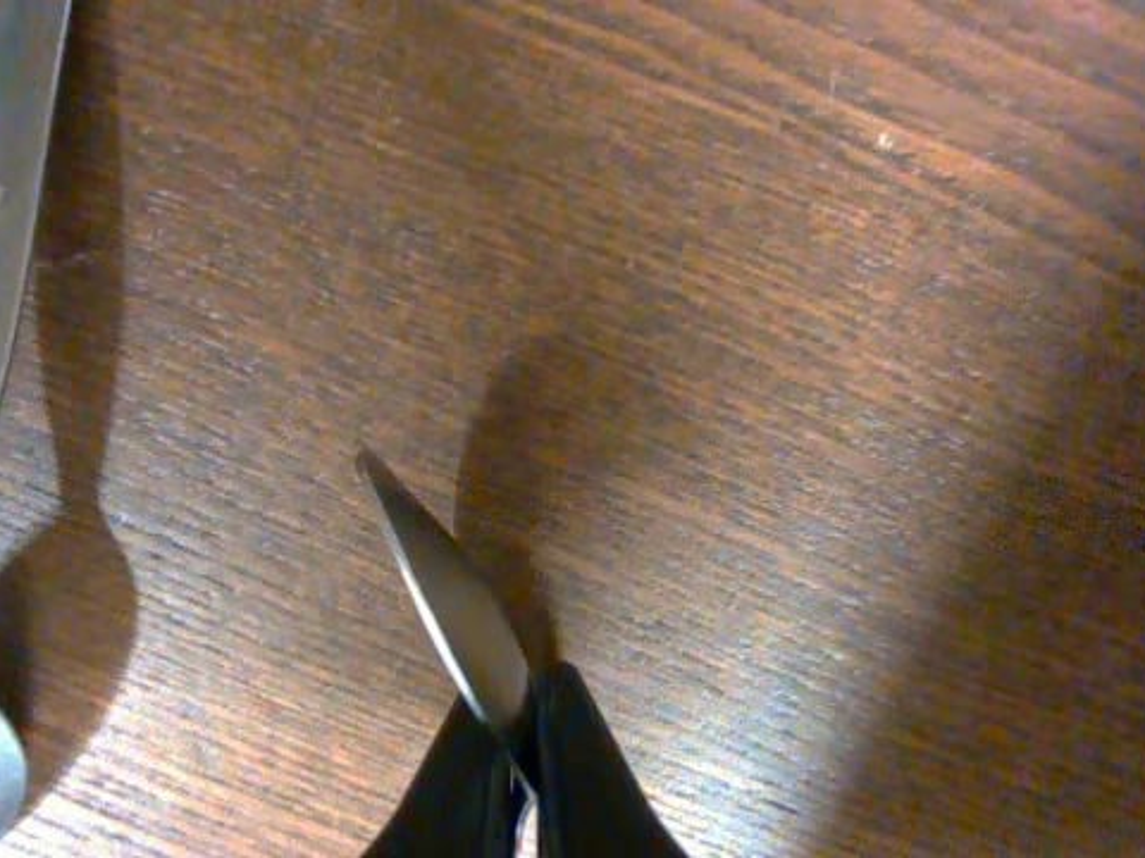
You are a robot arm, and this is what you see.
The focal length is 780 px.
what depth is the metal blade at 463,616 at
0.092 m
